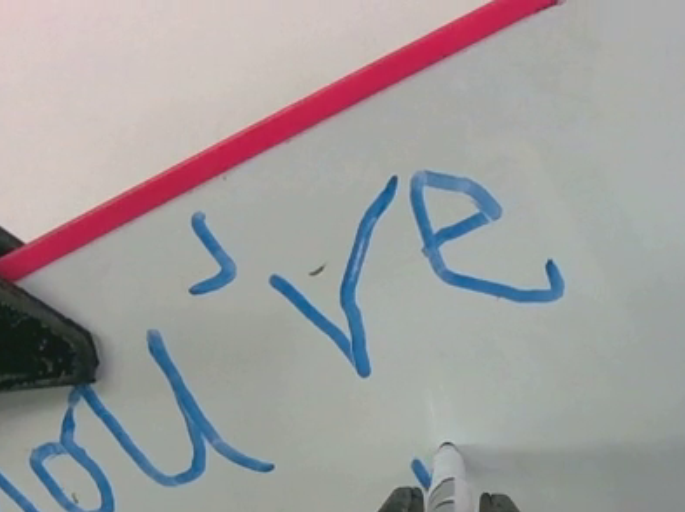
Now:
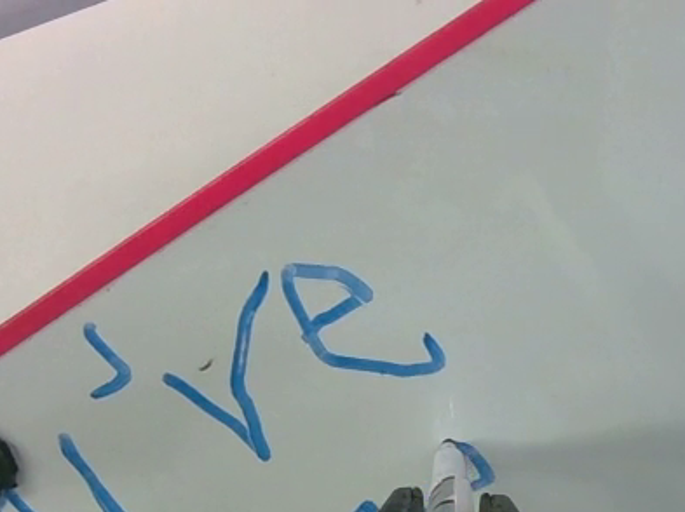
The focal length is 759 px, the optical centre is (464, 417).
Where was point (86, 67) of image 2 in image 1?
out of view
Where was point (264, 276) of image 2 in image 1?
[392, 180]
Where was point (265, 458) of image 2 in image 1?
[364, 375]
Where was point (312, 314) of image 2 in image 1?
[437, 227]
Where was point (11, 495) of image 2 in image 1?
[86, 391]
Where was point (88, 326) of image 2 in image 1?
[196, 215]
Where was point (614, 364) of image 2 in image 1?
out of view
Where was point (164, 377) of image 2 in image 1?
[271, 278]
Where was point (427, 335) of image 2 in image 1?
[551, 261]
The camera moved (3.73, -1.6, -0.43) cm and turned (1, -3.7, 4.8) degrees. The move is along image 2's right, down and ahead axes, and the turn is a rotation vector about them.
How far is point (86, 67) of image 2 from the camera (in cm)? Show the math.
Same point in image 1: out of view, so can't triangulate
Estimated depth ≈ 53.5 cm
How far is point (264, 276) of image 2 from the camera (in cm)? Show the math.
Same point in image 1: (392, 180)
Lens distortion: small
With the camera's turn undone = (392, 180) rotated by (-1, 3.7, -4.8) degrees = (423, 200)
Shift in x = 423 − 264 = 159 px
Pixels from centre = 423 − 464 = -41 px
Depth = (focal length × move right − pixels from centre × move ahead) ÷ shift = (759 × 3.73 − (-41) × (-0.43)) ÷ 159 = (2831.07 − 17.63) ÷ 159 = 2813.44 ÷ 159 = 17.7 cm
